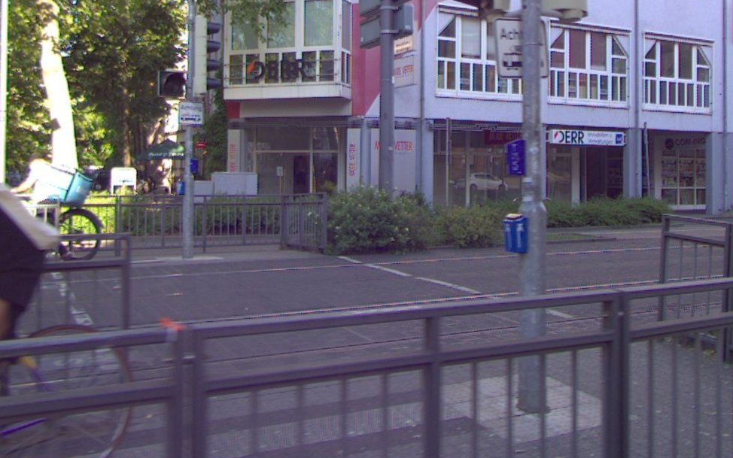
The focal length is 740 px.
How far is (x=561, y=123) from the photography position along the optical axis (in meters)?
28.3

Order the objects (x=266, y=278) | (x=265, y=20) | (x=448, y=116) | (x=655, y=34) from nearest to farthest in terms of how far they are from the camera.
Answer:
(x=266, y=278)
(x=265, y=20)
(x=448, y=116)
(x=655, y=34)

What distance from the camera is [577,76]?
25.0m

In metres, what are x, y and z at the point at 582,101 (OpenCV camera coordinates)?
(7.38, -4.18, 24.85)

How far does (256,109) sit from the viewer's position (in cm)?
2205

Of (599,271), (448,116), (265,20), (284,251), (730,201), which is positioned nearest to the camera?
(599,271)

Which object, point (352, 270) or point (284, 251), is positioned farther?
point (284, 251)

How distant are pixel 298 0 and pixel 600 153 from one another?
1806 cm

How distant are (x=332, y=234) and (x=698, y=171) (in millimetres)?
25394

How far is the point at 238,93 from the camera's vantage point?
21260mm

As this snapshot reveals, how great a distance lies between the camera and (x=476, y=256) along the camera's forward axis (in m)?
11.0

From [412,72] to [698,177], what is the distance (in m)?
18.0

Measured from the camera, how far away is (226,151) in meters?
22.3

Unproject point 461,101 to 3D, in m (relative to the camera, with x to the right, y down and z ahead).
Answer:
(2.96, -3.78, 22.60)

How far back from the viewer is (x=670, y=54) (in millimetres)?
26769

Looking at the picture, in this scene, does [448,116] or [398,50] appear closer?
[398,50]

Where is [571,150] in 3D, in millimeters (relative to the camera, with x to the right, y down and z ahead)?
(8003, -2931, 28635)

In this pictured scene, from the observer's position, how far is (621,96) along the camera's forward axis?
84.5ft

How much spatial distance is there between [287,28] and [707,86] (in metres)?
16.7

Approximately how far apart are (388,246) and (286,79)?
9.88 m

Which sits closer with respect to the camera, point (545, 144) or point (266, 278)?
point (266, 278)

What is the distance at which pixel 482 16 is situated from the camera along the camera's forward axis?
409cm

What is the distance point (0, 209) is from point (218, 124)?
66.1 ft
